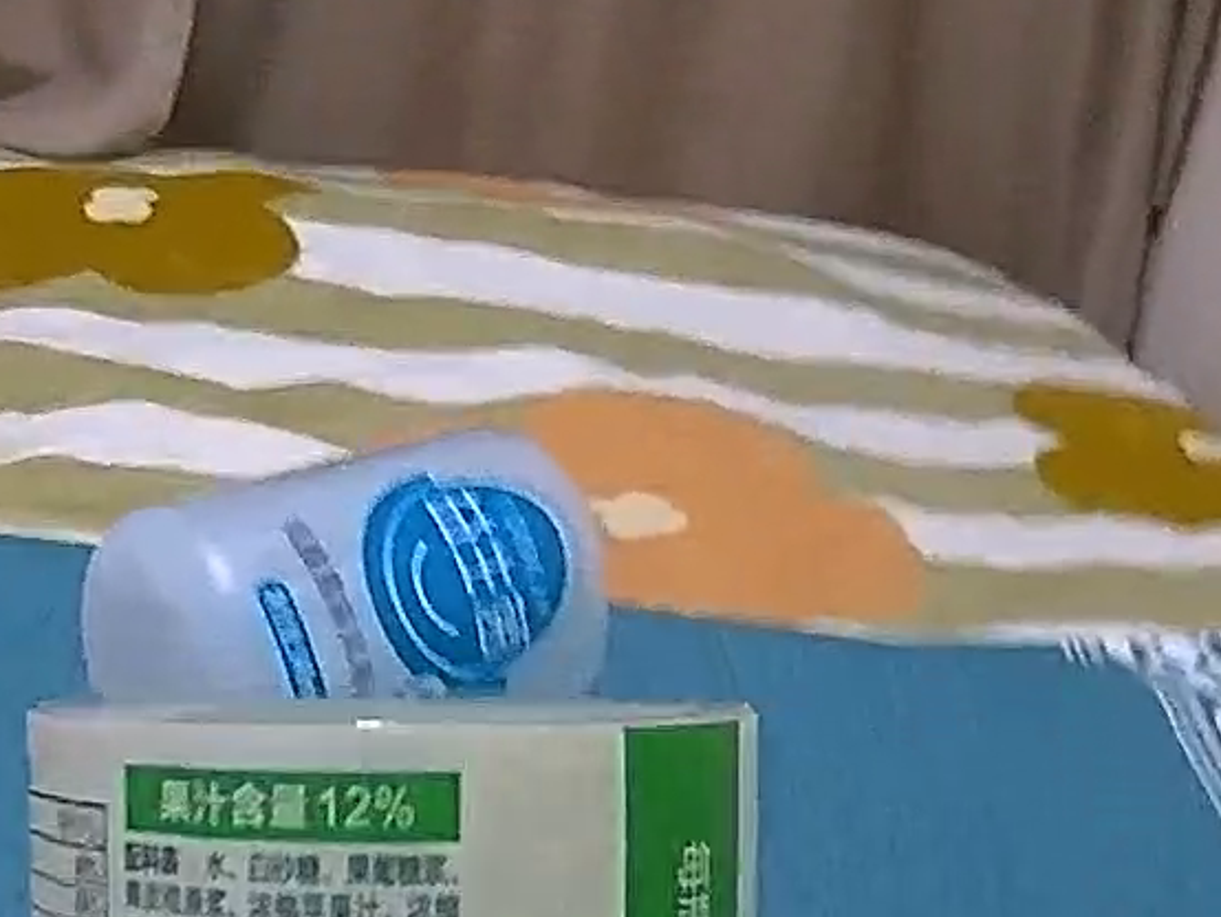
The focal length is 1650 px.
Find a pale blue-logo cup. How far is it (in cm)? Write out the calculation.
Pixel: (349, 596)
Opposite edges: (86, 573), (599, 563)
Size in pixels = √((599 - 86)² + (573 - 563)²) = 513 px
True size ≈ 8.6 cm
Distance = focal length × true size / size in pixels = 1650 × 8.6 / 513 = 27.7 cm
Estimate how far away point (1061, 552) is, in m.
0.820
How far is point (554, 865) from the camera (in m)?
0.105
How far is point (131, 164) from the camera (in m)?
1.194
